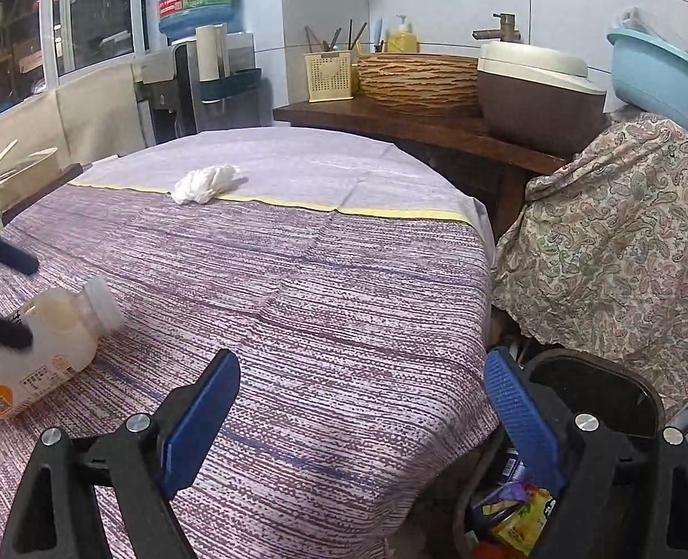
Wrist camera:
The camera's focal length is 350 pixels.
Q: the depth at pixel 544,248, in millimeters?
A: 571 millimeters
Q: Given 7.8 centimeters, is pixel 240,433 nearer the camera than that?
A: nope
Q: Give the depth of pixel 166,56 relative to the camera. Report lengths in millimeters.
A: 756 millimeters
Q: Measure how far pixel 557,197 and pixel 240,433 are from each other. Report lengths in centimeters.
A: 60.8 centimeters
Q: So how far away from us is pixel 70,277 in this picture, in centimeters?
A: 28.3 centimeters
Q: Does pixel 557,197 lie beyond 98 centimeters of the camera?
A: nope
